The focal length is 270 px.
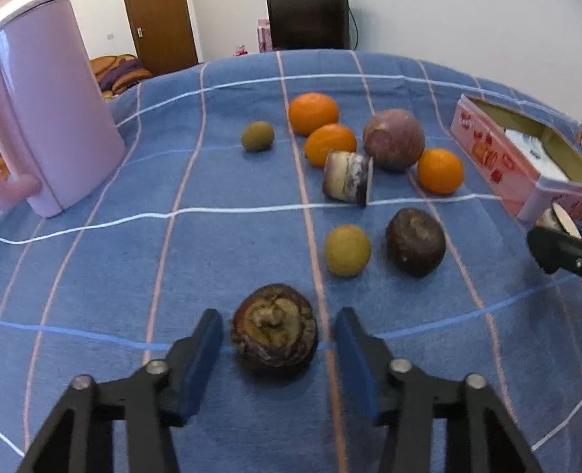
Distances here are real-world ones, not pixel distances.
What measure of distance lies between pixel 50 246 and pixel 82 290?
0.082 meters

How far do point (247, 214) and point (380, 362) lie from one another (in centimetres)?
12.2

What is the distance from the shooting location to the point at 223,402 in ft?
0.319

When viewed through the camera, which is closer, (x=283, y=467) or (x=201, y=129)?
(x=283, y=467)

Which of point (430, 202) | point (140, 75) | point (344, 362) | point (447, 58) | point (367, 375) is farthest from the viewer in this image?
point (140, 75)

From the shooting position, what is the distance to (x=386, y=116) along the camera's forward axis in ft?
0.571

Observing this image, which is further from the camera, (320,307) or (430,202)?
(430,202)

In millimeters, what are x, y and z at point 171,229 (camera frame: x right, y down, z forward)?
(-77, -5, 162)

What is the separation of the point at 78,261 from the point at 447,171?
10.80 inches

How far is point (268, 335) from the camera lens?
99 millimetres

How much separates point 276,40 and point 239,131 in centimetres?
192.6

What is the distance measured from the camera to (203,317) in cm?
10.8

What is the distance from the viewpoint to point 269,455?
0.267 ft

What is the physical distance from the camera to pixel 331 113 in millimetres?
224

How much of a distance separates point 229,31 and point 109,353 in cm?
332.8

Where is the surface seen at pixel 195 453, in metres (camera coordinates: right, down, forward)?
(-0.039, 0.091, 0.080)

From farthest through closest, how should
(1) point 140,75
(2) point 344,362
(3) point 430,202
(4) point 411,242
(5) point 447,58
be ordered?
(1) point 140,75 → (5) point 447,58 → (3) point 430,202 → (4) point 411,242 → (2) point 344,362

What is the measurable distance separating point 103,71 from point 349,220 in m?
3.763

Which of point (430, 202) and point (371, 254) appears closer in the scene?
point (371, 254)

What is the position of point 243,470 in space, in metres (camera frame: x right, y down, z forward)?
(-0.018, 0.094, 0.076)

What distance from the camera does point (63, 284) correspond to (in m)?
0.133

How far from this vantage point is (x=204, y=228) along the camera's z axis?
0.533 feet

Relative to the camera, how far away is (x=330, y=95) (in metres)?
0.258
